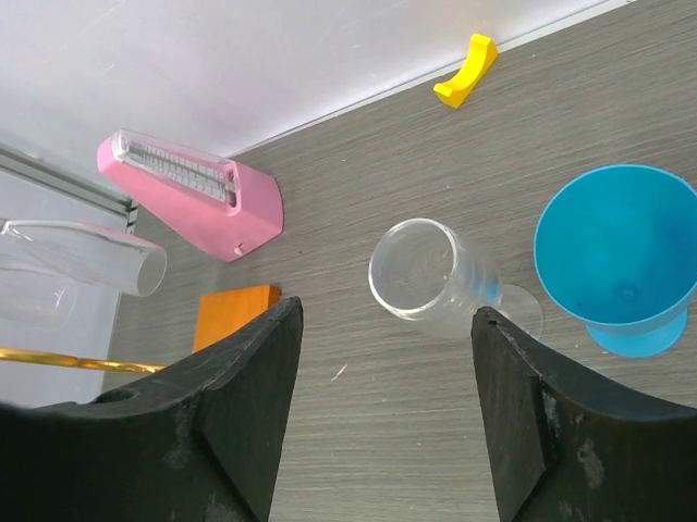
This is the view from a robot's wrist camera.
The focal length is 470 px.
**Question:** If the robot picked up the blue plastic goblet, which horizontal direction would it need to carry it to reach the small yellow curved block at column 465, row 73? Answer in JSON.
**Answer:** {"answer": "left"}

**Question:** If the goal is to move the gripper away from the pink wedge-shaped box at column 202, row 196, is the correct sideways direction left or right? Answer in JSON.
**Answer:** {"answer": "right"}

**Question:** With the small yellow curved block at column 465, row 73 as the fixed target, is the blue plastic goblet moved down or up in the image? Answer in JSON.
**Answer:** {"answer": "up"}

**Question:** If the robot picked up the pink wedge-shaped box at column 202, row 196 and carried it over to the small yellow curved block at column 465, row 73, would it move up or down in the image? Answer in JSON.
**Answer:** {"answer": "up"}

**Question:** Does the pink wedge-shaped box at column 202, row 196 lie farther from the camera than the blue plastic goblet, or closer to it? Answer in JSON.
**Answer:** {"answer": "farther"}

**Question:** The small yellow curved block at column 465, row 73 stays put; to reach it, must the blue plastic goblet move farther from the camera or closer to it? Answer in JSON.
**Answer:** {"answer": "farther"}

